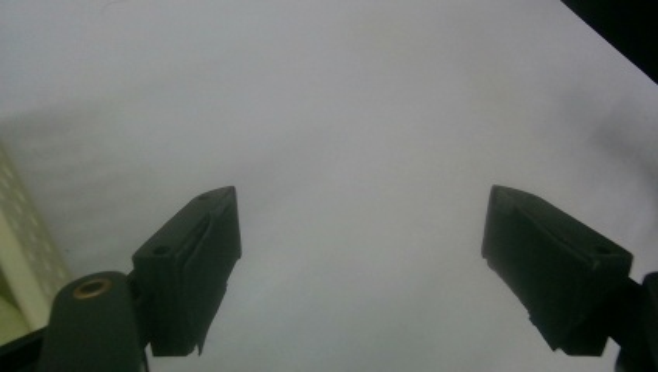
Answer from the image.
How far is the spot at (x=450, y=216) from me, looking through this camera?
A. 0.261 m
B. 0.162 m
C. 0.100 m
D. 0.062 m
A
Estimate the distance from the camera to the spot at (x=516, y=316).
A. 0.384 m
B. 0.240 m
B
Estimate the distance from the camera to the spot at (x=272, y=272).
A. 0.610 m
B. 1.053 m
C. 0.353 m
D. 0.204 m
D
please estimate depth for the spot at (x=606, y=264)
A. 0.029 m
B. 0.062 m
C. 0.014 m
B
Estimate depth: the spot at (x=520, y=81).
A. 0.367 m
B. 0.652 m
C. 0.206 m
A
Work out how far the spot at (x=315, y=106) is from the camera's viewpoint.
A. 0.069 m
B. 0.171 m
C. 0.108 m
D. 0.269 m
D
